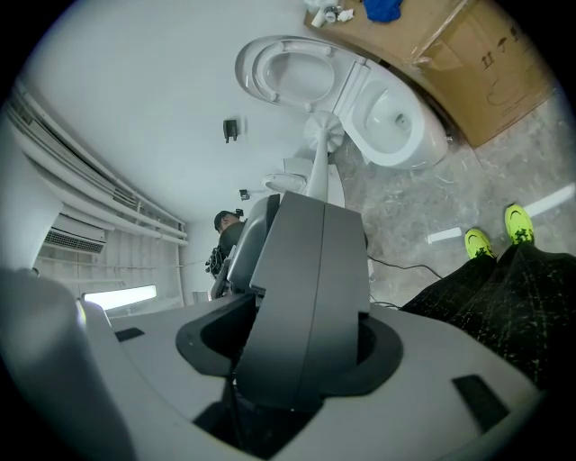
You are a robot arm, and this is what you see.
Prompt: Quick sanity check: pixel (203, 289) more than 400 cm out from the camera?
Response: No.

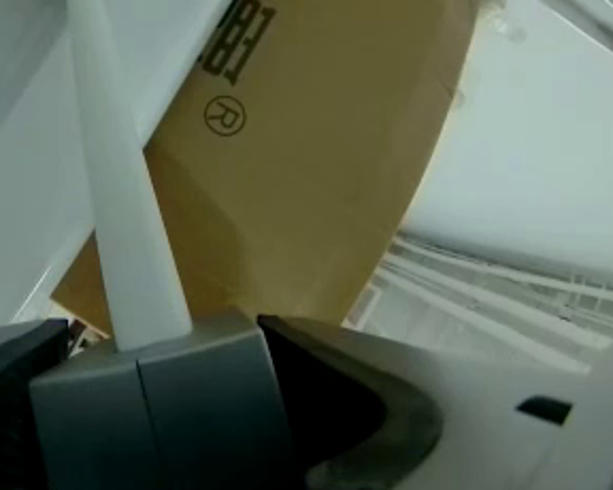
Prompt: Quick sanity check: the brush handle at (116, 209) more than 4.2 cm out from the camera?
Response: Yes.

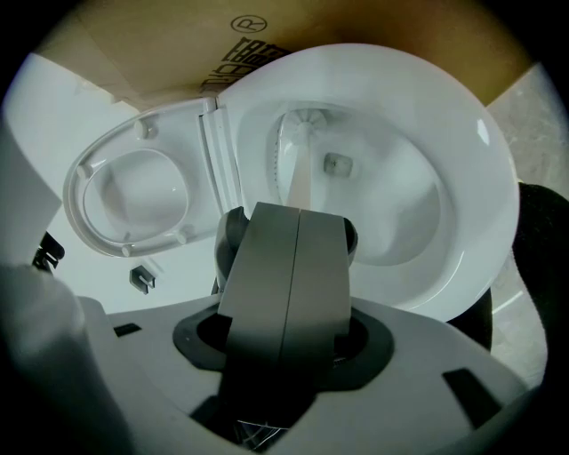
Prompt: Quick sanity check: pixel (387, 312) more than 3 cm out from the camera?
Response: Yes.

